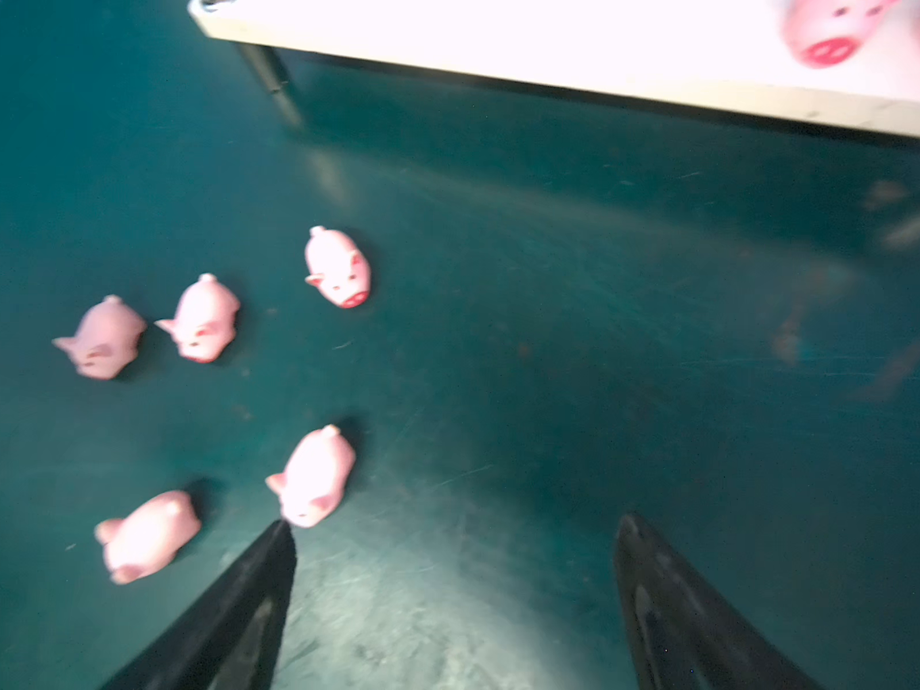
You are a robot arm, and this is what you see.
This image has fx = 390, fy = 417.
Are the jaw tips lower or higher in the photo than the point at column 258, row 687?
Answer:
Higher.
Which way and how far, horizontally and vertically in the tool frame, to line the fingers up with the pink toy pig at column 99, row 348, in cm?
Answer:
Left by 21.7 cm / down by 3.8 cm.
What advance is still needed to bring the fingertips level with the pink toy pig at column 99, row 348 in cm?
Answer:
15.0 cm.
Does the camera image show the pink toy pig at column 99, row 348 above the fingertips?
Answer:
Yes.
